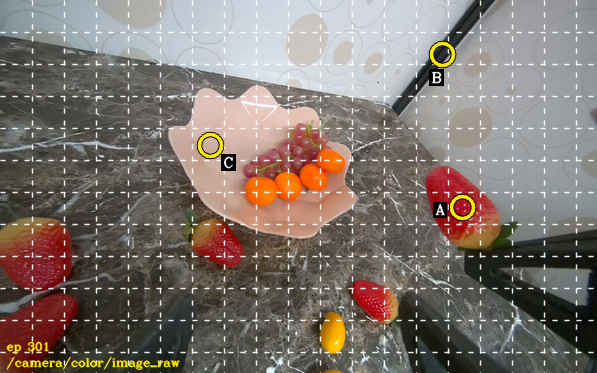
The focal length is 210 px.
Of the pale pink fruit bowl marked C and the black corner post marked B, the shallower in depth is the pale pink fruit bowl.
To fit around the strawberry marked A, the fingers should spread 3.8 cm.
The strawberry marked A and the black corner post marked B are 69.1 cm apart.
